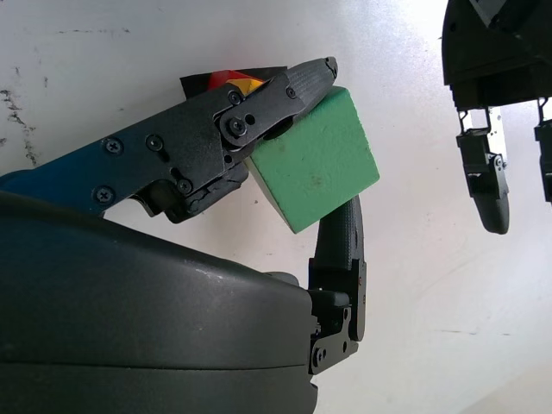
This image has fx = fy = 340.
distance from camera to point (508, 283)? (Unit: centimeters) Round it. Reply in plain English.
Roughly 48 cm from the viewpoint.

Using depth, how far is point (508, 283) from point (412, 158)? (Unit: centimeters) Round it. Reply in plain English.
I get 27 cm.

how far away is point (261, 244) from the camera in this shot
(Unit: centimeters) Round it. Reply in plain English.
Somewhere near 32 cm.

